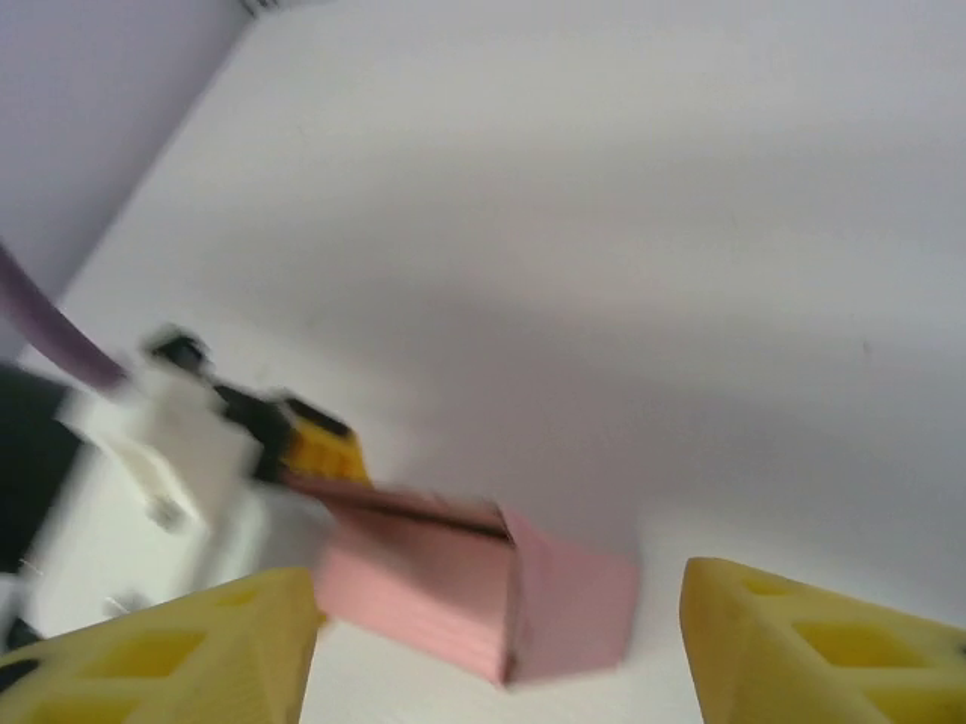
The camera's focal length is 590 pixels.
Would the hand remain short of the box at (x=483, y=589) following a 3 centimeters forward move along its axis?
yes

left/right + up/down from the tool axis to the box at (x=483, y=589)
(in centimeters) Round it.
The planar move that aligns the end effector with the box at (x=483, y=589) is 0 centimeters left and 6 centimeters down.

